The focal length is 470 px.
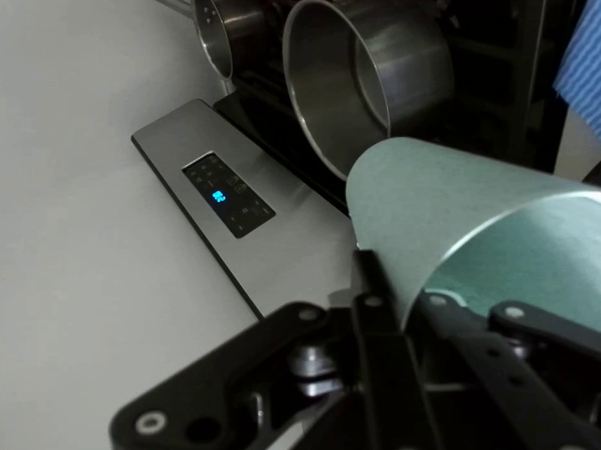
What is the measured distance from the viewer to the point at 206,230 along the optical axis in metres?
0.715

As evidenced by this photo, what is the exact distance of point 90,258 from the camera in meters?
0.854

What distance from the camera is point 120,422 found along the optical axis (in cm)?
8.3

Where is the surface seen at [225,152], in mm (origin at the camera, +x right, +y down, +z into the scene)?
(-139, -135, 867)

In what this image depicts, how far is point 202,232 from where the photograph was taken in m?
0.716

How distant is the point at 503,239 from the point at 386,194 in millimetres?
61

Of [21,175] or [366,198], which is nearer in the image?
[366,198]

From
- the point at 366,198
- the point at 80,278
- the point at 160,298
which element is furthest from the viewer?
the point at 80,278

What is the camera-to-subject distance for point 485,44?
0.429m

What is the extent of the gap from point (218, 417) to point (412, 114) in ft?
1.318

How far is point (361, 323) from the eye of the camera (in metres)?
0.115

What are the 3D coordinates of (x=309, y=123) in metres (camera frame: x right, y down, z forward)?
(0.011, -0.126, 0.580)

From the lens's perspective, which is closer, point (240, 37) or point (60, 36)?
point (240, 37)

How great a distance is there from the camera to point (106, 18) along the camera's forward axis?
923mm

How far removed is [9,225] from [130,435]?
1.099 meters

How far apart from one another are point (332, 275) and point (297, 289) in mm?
47

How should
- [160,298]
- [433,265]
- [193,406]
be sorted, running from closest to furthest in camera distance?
[193,406] < [433,265] < [160,298]

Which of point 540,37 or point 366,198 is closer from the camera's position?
point 366,198

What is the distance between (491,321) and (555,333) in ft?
0.048

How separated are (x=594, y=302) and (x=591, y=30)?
27.8 centimetres

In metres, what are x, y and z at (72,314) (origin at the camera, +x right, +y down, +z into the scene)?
(-0.374, 0.147, 0.762)

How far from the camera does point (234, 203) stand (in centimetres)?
74.6

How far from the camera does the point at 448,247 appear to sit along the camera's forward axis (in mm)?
126
